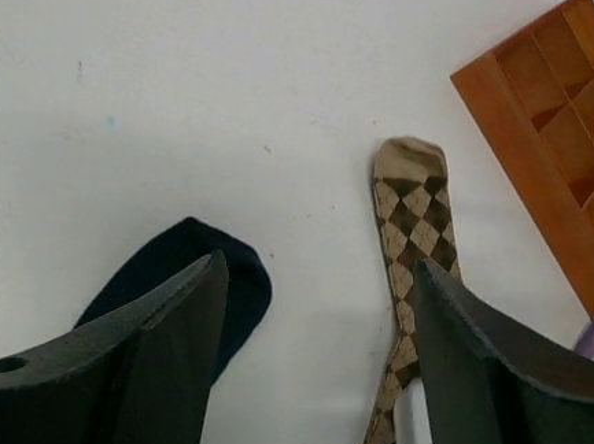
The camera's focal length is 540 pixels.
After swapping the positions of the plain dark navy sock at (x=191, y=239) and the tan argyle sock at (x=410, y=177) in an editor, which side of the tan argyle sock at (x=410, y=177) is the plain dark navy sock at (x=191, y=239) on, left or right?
right
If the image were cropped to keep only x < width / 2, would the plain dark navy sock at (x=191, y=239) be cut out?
no
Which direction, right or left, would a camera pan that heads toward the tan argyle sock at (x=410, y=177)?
right
